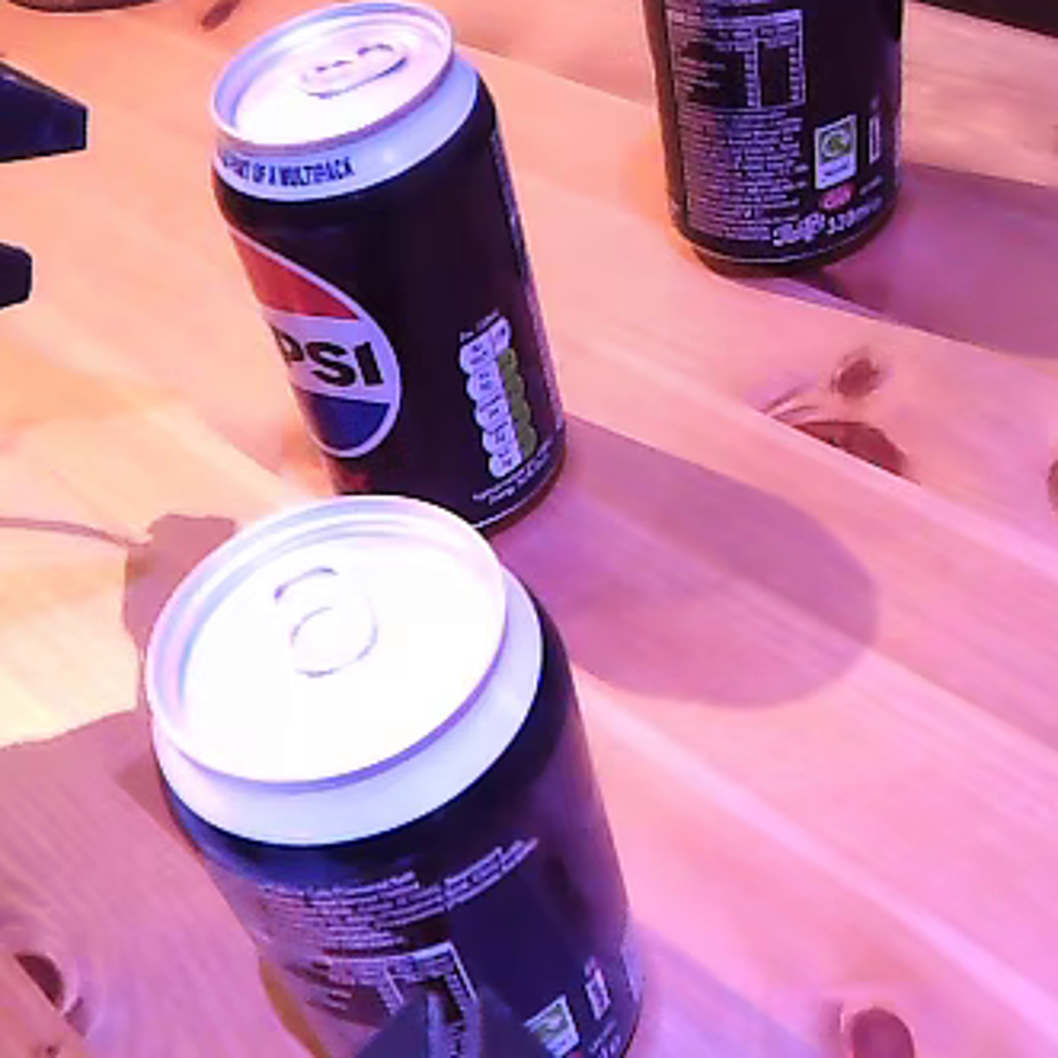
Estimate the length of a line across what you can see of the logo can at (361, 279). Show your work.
Real size ≈ 6.2 cm
Opposite edges: (259, 304), (523, 241)
Size in pixels = √((523 − 259)² + (304 − 241)²) = 271 px
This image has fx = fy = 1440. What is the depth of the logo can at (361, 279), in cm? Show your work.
Distance from the camera = focal length × real size / size in pixels = 1440 × 6.2 / 271 = 32.9 cm
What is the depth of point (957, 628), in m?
0.323
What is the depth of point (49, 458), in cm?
44.3
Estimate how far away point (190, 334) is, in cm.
46.7
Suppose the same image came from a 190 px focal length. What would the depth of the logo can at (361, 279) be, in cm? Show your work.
Distance from the camera = focal length × real size / size in pixels = 190 × 6.2 / 271 = 4.3 cm
